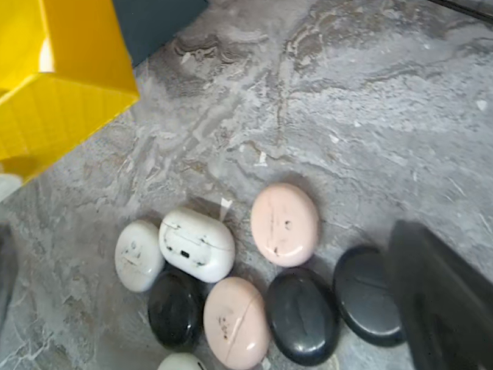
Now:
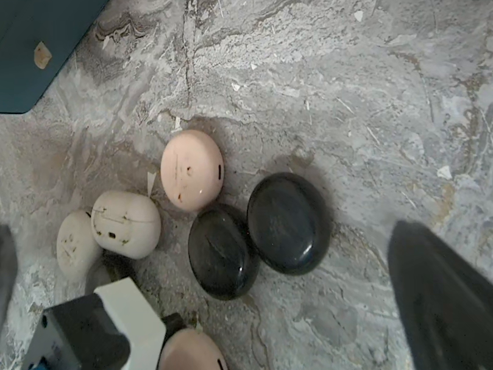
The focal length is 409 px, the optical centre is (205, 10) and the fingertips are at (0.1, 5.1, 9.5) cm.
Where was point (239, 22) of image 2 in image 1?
[345, 77]
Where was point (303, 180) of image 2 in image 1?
[406, 249]
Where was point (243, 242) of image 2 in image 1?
[329, 306]
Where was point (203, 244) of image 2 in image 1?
[287, 302]
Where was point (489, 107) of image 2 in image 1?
out of view
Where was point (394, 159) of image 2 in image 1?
out of view
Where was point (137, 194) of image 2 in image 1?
[211, 217]
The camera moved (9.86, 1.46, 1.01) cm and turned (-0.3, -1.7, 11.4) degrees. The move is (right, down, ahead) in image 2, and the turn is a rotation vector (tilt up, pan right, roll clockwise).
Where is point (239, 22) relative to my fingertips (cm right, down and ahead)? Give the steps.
Match in image 1: (345, 77)
Lens distortion: small
Corrected for the turn = (345, 77) rotated by (0.3, 1.7, -11.4) degrees = (369, 45)
Disparity in x = 369 - 239 = 130 px
Pixels from centre = 369 - 205 = 164 px
Depth = (focal length · move right - pixels from centre · move ahead) / disparity = (409 · 9.86 - 164 · 1.01) / 130 = (4032.74 - 165.64) / 130 = 3867.1 / 130 = 29.7 cm
Right of the camera = (x - centre x) · depth / focal length = (239 - 205) · 29.7 / 409 = 2.5 cm
Down from the camera = (y - centre y) · depth / focal length = (22 - 10) · 29.7 / 409 = 0.9 cm
Offset = (right, down, depth) - fingertips = (2.5, 0.9, 29.7) - (0.1, 5.1, 9.5) = (2.4, -4.2, 20.2) cm
Between the fingers? no
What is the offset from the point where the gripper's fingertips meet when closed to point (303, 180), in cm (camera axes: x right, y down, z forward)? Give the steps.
Match in image 1: (406, 249)
Lens distortion: small
Corrected for the turn = (406, 249) rotated by (0.3, 1.7, -11.4) degrees = (465, 204)
Disparity in x = 465 - 303 = 162 px
Pixels from centre = 465 - 205 = 260 px
Depth = (focal length · move right - pixels from centre · move ahead) / disparity = (409 · 9.86 - 260 · 1.01) / 162 = (4032.74 - 262.6) / 162 = 3770.14 / 162 = 23.3 cm
Right of the camera ≈ 5.6 cm
Down from the camera ≈ 9.0 cm
Offset = (right, down, depth) - fingertips = (5.6, 9.0, 23.3) - (0.1, 5.1, 9.5) = (5.5, 3.9, 13.8) cm
Between the fingers? no
